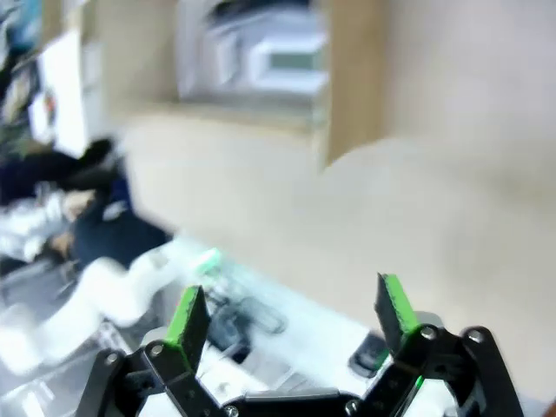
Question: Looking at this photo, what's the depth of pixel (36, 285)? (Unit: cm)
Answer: Depth: 357.3 cm.

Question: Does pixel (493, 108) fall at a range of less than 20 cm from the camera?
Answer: nope

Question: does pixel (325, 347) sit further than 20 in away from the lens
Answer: yep

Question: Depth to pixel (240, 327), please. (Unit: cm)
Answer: Maybe 106.0 cm.

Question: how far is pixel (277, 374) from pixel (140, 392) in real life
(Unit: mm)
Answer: My estimate is 1039 mm.

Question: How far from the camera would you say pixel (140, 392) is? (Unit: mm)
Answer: About 94 mm from the camera.

